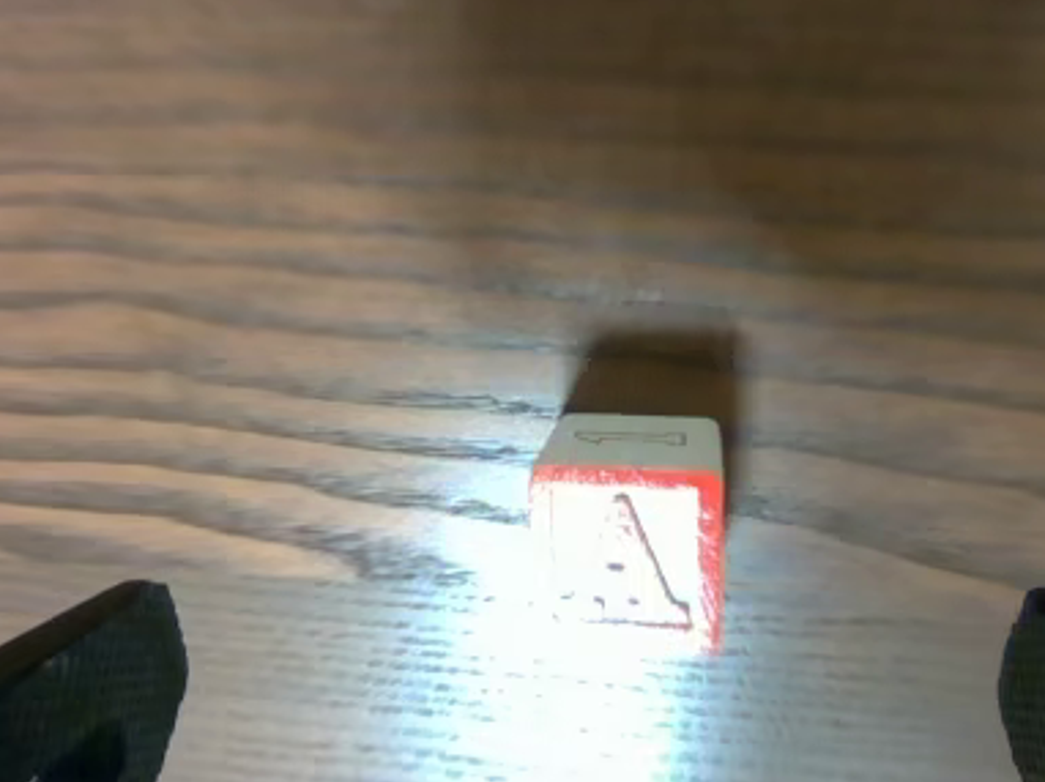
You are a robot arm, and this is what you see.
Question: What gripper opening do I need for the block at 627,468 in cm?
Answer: 2.8 centimeters

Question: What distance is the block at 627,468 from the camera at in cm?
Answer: 13.3 centimeters

